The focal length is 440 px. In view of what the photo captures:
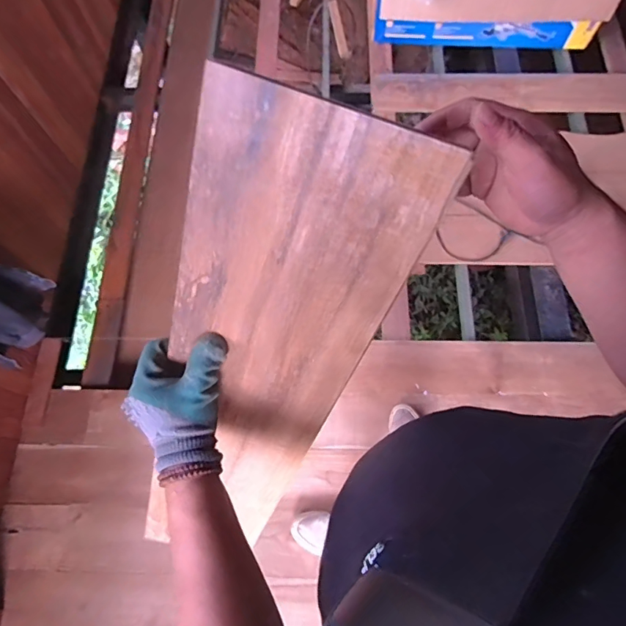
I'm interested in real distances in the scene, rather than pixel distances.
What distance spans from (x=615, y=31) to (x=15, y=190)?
2.171m

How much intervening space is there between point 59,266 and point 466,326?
4.651ft

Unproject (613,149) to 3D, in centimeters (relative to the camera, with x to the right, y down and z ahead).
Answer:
(103.8, -56.6, 153.1)

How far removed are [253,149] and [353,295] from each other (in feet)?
0.452

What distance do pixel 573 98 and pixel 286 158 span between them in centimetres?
185.5

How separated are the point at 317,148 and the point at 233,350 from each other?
8.10 inches

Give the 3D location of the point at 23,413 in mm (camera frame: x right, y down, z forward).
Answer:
(-887, 306, 1355)

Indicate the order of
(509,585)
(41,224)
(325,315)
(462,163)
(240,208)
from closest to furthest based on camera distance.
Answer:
(509,585) → (462,163) → (240,208) → (325,315) → (41,224)

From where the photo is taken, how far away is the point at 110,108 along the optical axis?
1.942 meters

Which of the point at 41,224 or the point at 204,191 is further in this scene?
the point at 41,224

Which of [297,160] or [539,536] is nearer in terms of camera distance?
[539,536]

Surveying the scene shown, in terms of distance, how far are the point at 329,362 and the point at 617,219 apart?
259 millimetres

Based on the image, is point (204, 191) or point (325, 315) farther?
point (325, 315)

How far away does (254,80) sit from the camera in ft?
0.855

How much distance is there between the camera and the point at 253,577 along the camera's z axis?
401 millimetres

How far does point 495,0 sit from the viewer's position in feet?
5.184

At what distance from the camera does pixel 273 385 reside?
1.459 feet

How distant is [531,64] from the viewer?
1813 millimetres

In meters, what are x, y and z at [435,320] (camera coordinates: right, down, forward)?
(0.617, 0.039, 2.225)

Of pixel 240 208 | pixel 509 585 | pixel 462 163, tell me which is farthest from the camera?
pixel 240 208

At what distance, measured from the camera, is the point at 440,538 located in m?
0.238

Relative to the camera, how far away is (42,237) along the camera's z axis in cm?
146.1

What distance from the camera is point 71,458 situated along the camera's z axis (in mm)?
1313
